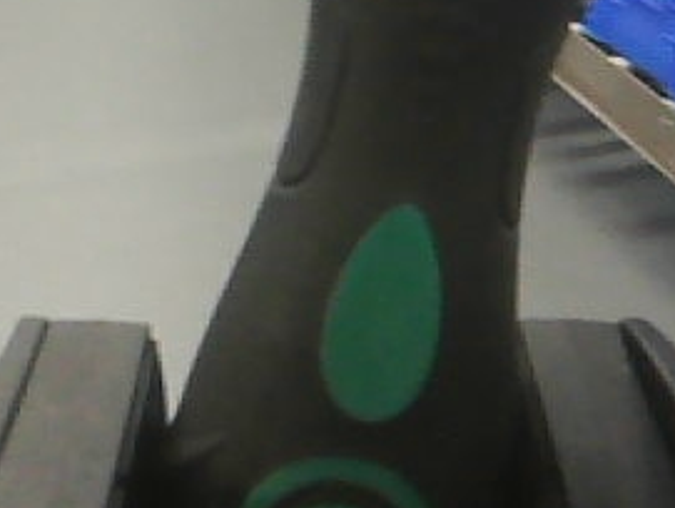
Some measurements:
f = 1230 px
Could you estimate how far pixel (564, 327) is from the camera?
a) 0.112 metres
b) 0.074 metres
a) 0.112 metres
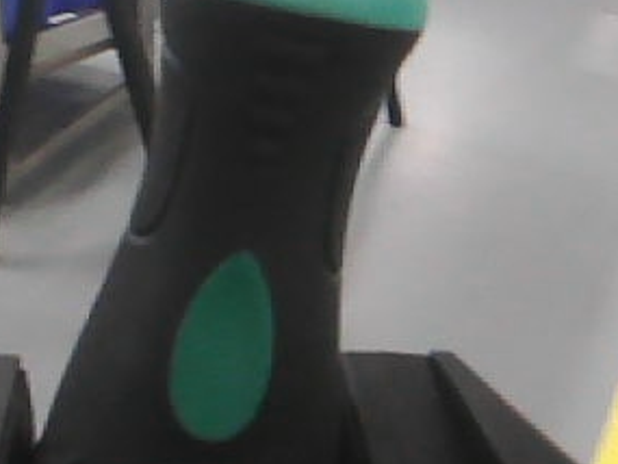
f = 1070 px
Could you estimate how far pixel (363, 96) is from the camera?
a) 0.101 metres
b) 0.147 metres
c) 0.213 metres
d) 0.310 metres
a) 0.101 metres
